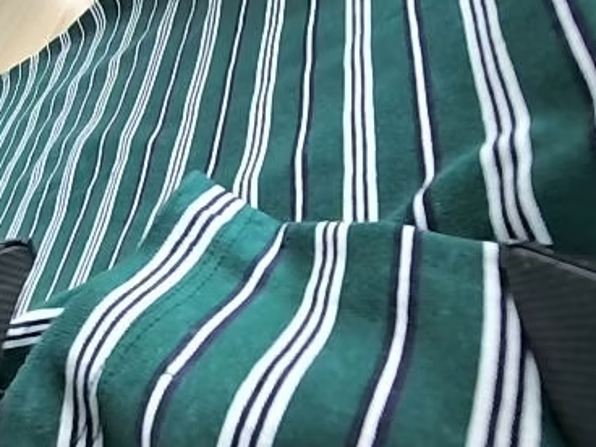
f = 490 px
[request] how far the surface at (378, 386) from the surface at (467, 321)
[reply] ~0.018 m
[request] Tell me the depth offset from the surface at (378, 386) to the surface at (46, 232).
[reply] ~0.143 m
[request] What's the distance from my viewpoint to the surface at (434, 371)?
[reply] ~0.080 m
[request] Camera distance of the surface at (520, 39)?
[reply] ~0.121 m
[request] How far is the surface at (46, 232) from the surface at (287, 415)?
[reply] ~0.182 m
[request] Tell me the distance between the camera and the surface at (467, 321).
[reply] ~0.082 m
[request] What depth does the camera see the surface at (177, 256) at?
[reply] ~0.129 m
[request] So is the surface at (287, 415) further from the camera than 0.04 m, would you say? Reply YES or NO.
[reply] YES
